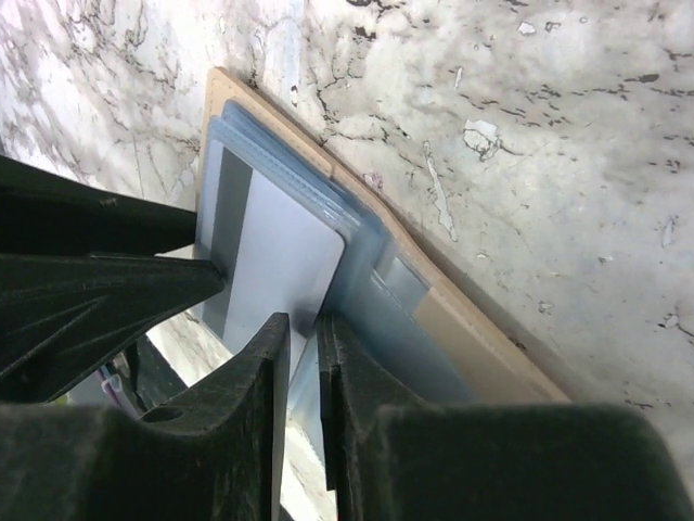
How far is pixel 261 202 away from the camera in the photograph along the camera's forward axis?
14.6cm

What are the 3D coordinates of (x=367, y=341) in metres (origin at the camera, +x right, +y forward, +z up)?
(0.006, 0.138, -0.024)

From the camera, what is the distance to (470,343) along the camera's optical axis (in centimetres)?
11.2

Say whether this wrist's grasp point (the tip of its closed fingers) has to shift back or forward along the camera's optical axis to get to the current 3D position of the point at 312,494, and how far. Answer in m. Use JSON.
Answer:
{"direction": "forward", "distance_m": 0.063}

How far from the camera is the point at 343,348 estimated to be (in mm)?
109

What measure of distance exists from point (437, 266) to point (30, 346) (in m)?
0.124

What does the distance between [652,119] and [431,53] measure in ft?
0.147

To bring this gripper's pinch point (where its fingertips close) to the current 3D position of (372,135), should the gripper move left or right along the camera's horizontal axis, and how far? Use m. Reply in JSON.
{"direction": "right", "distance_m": 0.019}

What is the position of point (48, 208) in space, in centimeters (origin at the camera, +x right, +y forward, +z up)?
(-9.4, 14.3, 1.6)

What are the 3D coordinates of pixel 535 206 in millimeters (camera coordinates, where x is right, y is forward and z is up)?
(37, 95, 11)

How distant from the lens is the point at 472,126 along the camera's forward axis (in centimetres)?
9.9

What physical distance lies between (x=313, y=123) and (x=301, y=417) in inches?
4.35

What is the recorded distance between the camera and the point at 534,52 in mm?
86

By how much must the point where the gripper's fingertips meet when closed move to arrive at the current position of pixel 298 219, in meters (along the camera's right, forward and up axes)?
(-0.001, -0.012, 0.031)

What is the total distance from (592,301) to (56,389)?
16.1 centimetres

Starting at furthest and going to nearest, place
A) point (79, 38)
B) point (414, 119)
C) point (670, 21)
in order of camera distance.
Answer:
point (79, 38) > point (414, 119) > point (670, 21)

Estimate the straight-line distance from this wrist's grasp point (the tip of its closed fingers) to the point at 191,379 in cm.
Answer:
17.1

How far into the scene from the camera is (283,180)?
13.7cm

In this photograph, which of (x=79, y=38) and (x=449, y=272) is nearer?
(x=449, y=272)

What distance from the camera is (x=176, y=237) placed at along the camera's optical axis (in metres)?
0.172

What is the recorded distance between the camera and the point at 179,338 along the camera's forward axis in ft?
0.911

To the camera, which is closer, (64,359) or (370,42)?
(370,42)

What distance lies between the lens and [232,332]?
0.184 metres

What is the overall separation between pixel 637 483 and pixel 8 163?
170 mm

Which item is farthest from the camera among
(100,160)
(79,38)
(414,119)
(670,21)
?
(100,160)

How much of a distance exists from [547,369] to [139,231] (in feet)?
0.445

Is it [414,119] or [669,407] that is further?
[414,119]
